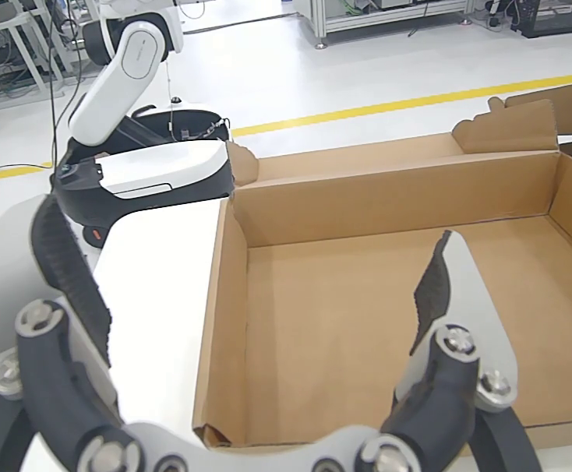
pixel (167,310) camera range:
35.2 cm
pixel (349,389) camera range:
27.3 cm
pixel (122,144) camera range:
135.3 cm
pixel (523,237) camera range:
36.0 cm
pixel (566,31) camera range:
250.8 cm
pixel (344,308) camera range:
32.4 cm
